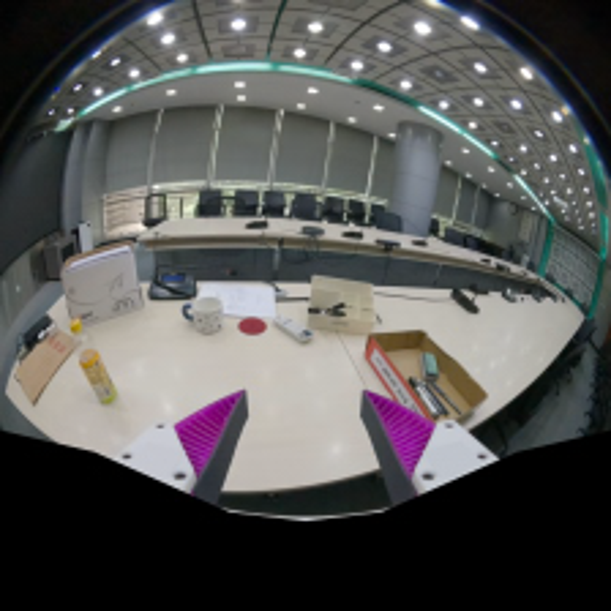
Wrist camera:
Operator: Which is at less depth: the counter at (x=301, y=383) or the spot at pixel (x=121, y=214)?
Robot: the counter at (x=301, y=383)
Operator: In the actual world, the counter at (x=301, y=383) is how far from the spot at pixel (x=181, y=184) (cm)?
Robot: Somewhere around 516.8 cm.
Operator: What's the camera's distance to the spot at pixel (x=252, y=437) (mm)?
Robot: The spot at pixel (x=252, y=437) sits about 408 mm away.
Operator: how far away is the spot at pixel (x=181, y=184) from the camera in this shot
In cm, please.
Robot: It's roughly 406.4 cm from the lens.
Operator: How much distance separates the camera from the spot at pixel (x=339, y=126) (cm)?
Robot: Depth: 462.7 cm.
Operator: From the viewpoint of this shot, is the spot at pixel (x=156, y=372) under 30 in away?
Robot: Yes.
